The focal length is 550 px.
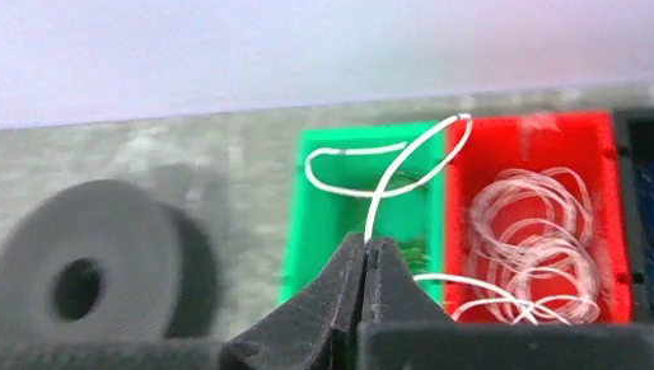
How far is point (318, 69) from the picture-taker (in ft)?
1.688

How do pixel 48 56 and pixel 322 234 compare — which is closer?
pixel 322 234

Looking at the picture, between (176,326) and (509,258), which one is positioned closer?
(509,258)

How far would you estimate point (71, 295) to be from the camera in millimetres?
517

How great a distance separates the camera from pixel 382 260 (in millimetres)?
120

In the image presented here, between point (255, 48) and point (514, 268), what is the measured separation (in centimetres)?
29.3

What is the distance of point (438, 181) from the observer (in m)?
0.405

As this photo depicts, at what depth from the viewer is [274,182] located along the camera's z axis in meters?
0.548

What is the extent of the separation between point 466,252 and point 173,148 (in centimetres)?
33.6

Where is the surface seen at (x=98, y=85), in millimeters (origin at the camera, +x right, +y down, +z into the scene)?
(-232, -102, 594)

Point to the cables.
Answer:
(532, 225)

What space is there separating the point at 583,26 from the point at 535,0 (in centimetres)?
5.1

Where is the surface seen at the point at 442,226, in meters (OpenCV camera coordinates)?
(0.083, 0.030, 0.392)

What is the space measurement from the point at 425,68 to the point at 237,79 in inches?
7.25

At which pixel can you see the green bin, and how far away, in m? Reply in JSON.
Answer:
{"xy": [327, 206], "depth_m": 0.478}

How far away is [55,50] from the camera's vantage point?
54.2cm

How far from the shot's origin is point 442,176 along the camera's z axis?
1.329 ft

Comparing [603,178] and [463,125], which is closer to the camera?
[603,178]

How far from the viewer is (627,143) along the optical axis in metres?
0.366
